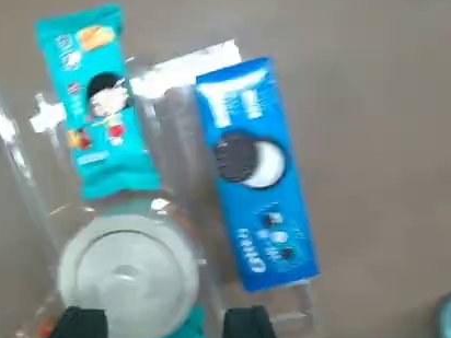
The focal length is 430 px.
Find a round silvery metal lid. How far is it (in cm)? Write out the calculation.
Location: (128, 266)
Edge pixels: (81, 230), (184, 318)
Span in the image = √((184 − 81)² + (318 − 230)²) = 135 px
True span ≈ 7.7 cm
Depth = focal length × true span / span in the image = 430 × 7.7 / 135 = 24.5 cm
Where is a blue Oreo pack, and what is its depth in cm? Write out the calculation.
Location: (242, 116)
Edge pixels: (231, 67), (280, 284)
Span in the image = √((280 − 231)² + (284 − 67)²) = 222 px
True span ≈ 17.3 cm
Depth = focal length × true span / span in the image = 430 × 17.3 / 222 = 33.5 cm
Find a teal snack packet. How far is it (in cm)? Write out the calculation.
Location: (79, 43)
Edge pixels: (77, 13), (117, 191)
Span in the image = √((117 − 77)² + (191 − 13)²) = 182 px
True span ≈ 11.9 cm
Depth = focal length × true span / span in the image = 430 × 11.9 / 182 = 28.1 cm
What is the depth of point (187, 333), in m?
0.29
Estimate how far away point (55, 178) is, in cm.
40.6
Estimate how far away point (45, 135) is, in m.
0.40
